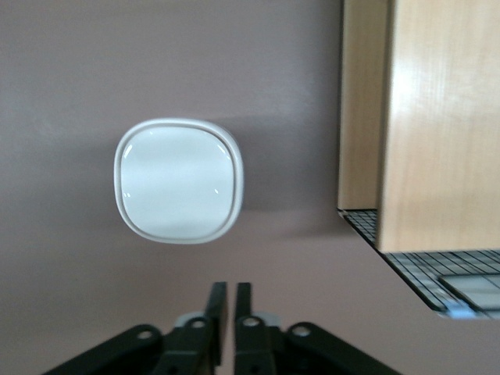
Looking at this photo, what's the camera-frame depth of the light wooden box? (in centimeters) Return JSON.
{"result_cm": 26.8}

